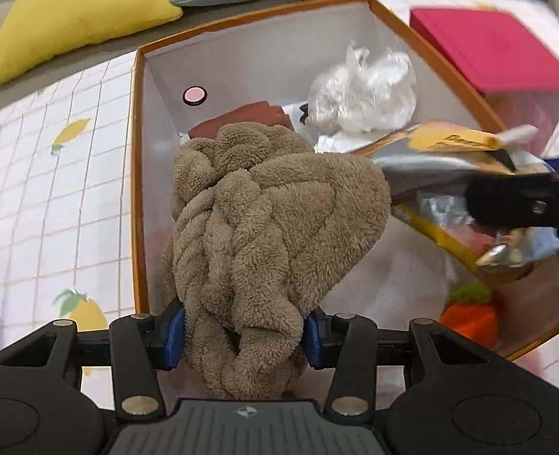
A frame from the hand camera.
In this image, which is closer: the point at (310, 164) or the orange box at (135, 165)?
The point at (310, 164)
distance camera the point at (3, 68)
Round it. Spell it out.
Forty-eight centimetres
What's the camera's distance to the point at (304, 169)? Round it. Spell it out.
Thirteen centimetres
Would the point at (200, 228) be farther from the viewpoint than the point at (321, 331)? Return a boolean.
True
Estimate how far from the lens the point at (54, 196) is. Round it. Spell it out.
Thirty-four centimetres
Would the point at (25, 275) be more than 14 centimetres from the camera in this shot? Return a boolean.
True
Based on this photo, what's the distance between the point at (25, 275) and the point at (54, 196)? Round it. Spell it out.
Ten centimetres
If you measured straight from the orange box at (135, 165) to the point at (200, 228) with a ruler, what would you get? Round it. Spell it out.
Nine centimetres
